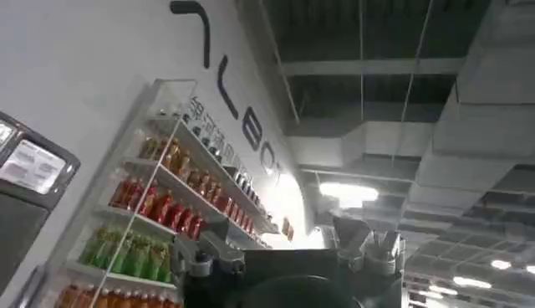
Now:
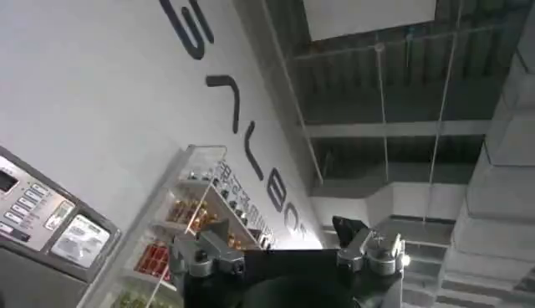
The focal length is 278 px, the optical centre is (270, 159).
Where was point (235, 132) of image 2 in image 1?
[206, 67]
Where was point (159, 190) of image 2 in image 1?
[127, 127]
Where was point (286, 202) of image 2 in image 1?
[262, 141]
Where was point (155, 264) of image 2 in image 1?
[129, 199]
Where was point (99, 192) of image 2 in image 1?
[60, 128]
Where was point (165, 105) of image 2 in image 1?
[124, 33]
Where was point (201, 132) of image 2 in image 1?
[168, 66]
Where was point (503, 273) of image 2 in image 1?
[456, 202]
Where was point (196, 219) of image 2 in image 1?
[168, 155]
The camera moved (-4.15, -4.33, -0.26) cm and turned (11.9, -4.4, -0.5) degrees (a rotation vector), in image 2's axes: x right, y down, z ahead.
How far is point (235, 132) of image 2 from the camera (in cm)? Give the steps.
In image 1: (206, 67)
Lens distortion: small
With the camera's turn undone = (206, 67) rotated by (-11.9, 4.4, 0.5) degrees = (231, 128)
Disparity in x = 231 - 235 = -4 px, too small to triangulate
Estimated depth: about 274.6 cm
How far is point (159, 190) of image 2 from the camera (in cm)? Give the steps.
In image 1: (127, 127)
Lens distortion: small
With the camera's turn undone = (127, 127) rotated by (-11.9, 4.4, 0.5) degrees = (153, 184)
Disparity in x = 153 - 159 = -6 px, too small to triangulate
Estimated depth: about 189.2 cm
